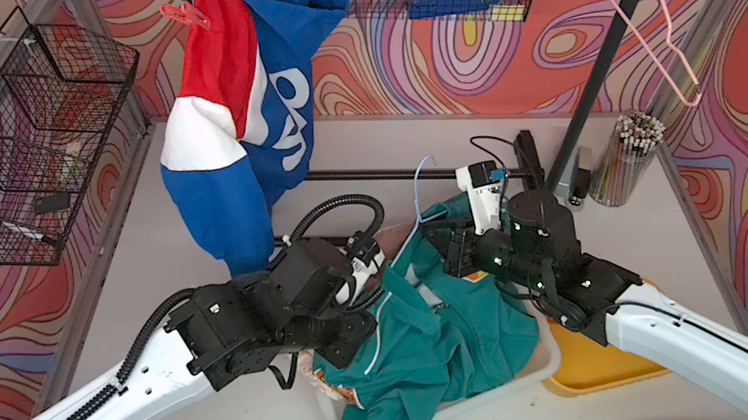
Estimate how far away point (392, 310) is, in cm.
74.2
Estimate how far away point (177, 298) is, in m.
0.501
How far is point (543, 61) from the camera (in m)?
1.166
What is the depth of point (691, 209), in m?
1.129
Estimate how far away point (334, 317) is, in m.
0.574
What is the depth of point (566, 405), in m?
0.837
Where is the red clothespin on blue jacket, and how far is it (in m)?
(190, 15), 0.539 m
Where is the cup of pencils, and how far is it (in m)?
(637, 136), 0.945 m
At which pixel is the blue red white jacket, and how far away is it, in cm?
(229, 148), 57.4 cm
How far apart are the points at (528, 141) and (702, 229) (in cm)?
38.7
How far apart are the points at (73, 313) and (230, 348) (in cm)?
68.1
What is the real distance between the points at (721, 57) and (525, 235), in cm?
73.5
